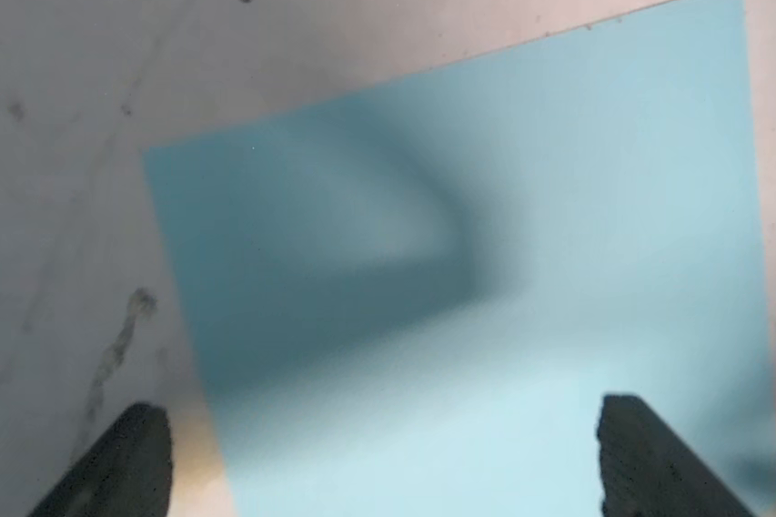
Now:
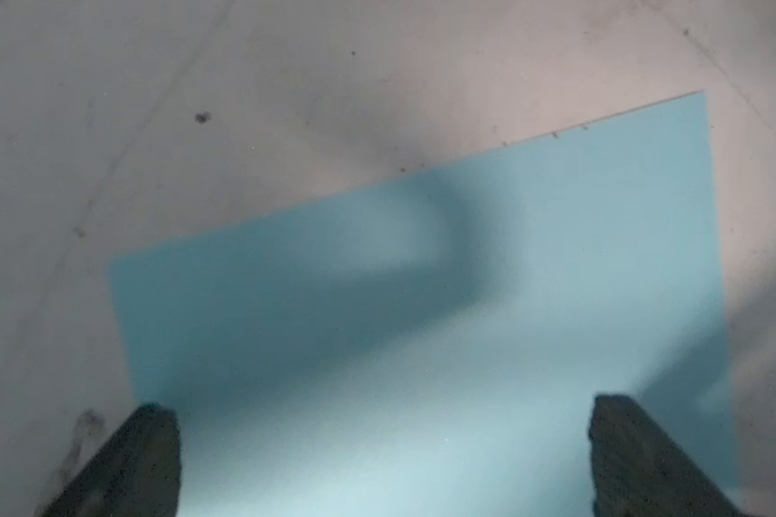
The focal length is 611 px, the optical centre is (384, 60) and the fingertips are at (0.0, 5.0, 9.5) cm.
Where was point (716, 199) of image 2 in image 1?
[756, 98]
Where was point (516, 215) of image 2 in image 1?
[555, 106]
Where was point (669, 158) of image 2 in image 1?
[706, 53]
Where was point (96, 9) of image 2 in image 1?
out of view
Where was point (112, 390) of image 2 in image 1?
[160, 274]
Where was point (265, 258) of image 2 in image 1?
[309, 143]
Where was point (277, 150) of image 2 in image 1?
[320, 32]
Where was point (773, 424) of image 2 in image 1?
out of view
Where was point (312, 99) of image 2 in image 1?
out of view
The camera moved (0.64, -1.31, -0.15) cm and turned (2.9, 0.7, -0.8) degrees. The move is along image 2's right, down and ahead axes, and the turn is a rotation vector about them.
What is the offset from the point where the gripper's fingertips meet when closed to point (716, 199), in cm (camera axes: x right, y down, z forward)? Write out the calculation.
Match in image 1: (756, 98)
Lens distortion: small, but non-square pixels can throw off triangulation
Depth ≈ 13.3 cm
Right of the camera ≈ 7.2 cm
Down from the camera ≈ 2.8 cm
From the fingertips = (right, down, depth) − fingertips = (7.2, 2.8, 13.3) − (0.0, 5.0, 9.5) = (7.2, -2.2, 3.8) cm
Would closing now pinch that exact spot? no
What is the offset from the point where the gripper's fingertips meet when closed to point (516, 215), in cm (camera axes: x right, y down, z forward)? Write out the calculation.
Match in image 1: (555, 106)
Lens distortion: small, but non-square pixels can throw off triangulation
Depth ≈ 11.6 cm
Right of the camera ≈ 2.5 cm
Down from the camera ≈ 2.7 cm
From the fingertips = (right, down, depth) − fingertips = (2.5, 2.7, 11.6) − (0.0, 5.0, 9.5) = (2.5, -2.3, 2.1) cm
Would closing now pinch that exact spot? no
